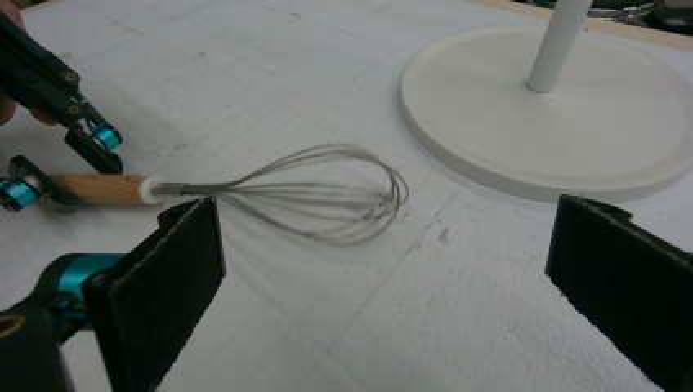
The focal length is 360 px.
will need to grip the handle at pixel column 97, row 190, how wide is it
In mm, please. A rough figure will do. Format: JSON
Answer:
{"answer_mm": 18}
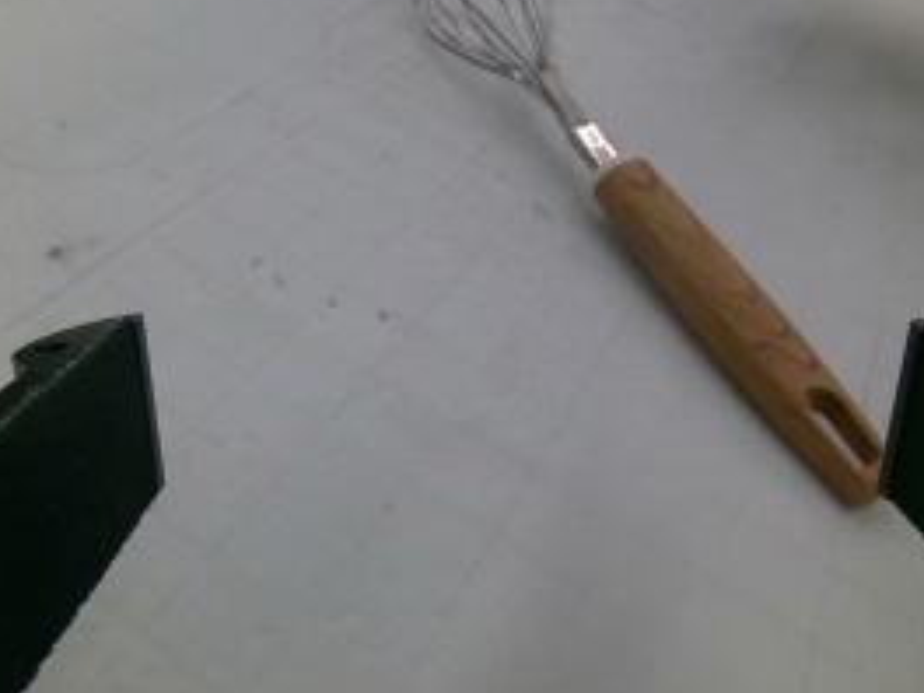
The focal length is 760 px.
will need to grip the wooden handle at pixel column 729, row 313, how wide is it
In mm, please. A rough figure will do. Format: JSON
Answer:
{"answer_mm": 21}
